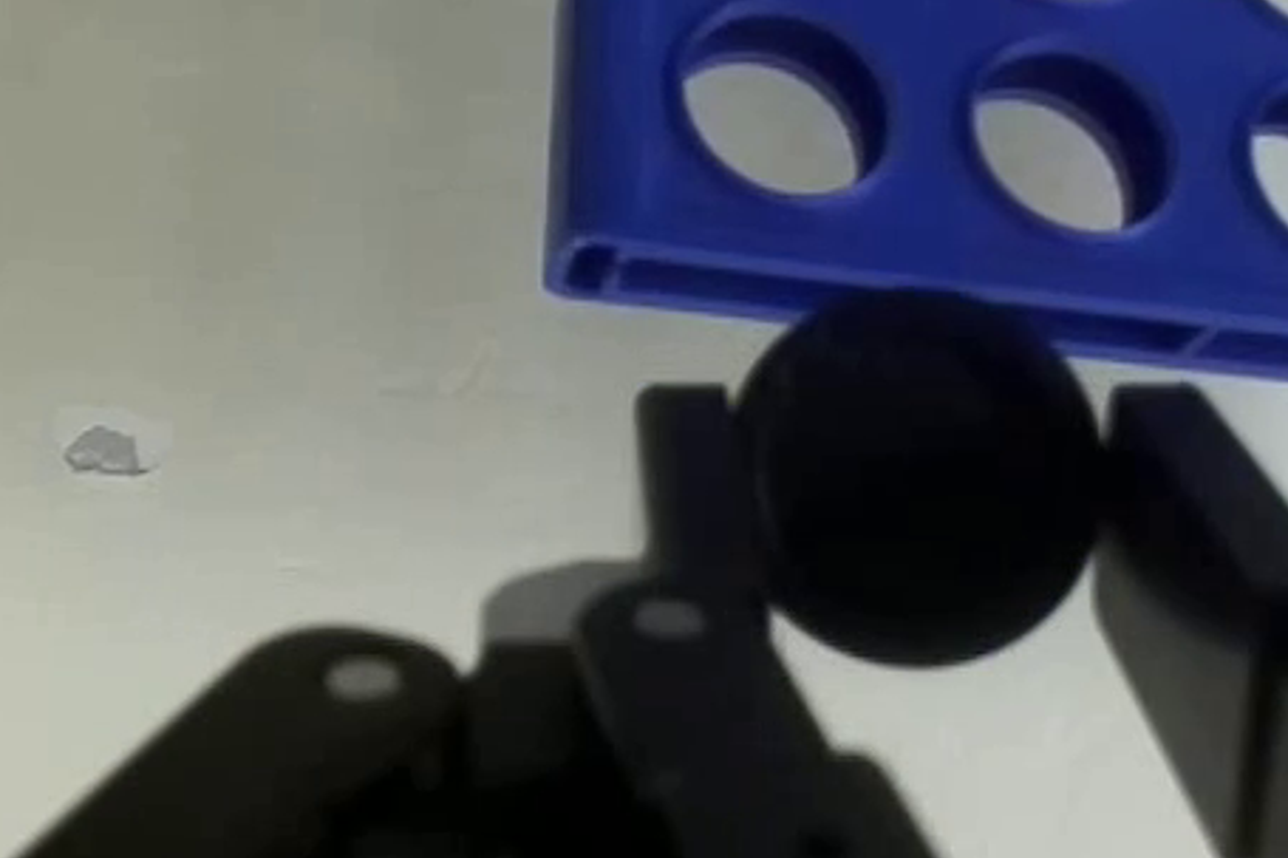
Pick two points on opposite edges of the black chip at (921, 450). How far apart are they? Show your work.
Real size: about 3.2 cm
Opposite edges: (893, 292), (959, 660)
Size in pixels = sqrt((959 - 893)^2 + (660 - 292)^2) = 374 px
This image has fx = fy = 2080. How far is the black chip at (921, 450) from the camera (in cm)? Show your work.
Depth = focal length * real size / size in pixels = 2080 * 3.2 / 374 = 17.8 cm
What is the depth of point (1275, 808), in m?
0.135
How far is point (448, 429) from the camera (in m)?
0.370
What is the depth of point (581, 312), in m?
0.380
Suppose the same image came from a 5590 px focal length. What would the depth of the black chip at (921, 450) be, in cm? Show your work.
Depth = focal length * real size / size in pixels = 5590 * 3.2 / 374 = 47.8 cm
